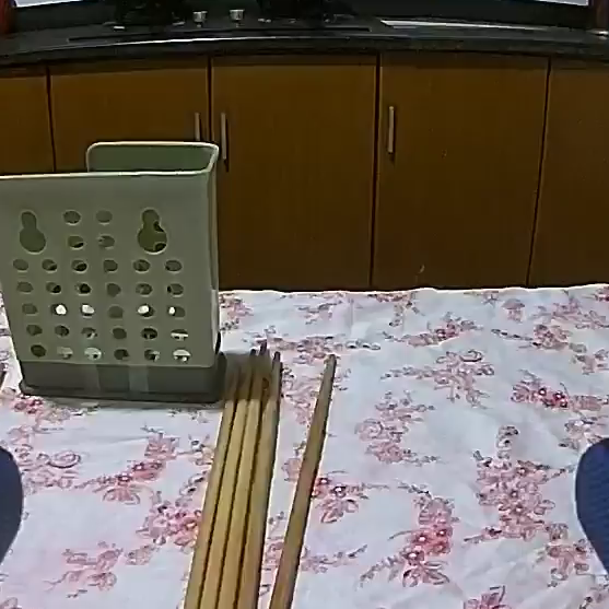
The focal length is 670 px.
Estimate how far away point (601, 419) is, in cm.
37.6
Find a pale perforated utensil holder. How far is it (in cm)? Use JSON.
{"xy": [108, 283], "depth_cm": 36.7}
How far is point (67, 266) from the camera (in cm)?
36.1
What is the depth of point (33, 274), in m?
0.364
